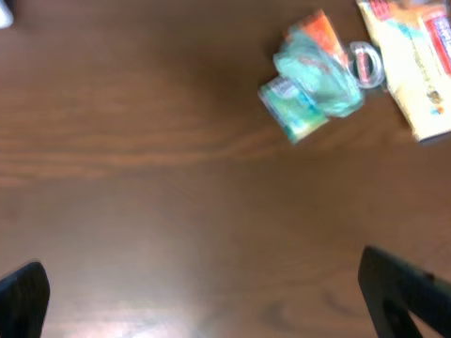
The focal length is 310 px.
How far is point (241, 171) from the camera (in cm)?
39.3
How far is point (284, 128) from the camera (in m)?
0.40
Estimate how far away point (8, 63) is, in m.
0.38
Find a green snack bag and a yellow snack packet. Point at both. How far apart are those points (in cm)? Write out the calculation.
Green snack bag: pixel (301, 118), depth ≈ 38.5 cm
Yellow snack packet: pixel (443, 97), depth ≈ 37.0 cm
Gap across the image ≈ 17.2 cm
Depth gap = 38.5 - 37.0 = 1.5 cm
Total distance = √(gap across the image² + depth gap²) = √(17.2² + 1.5²) = 17.3 cm
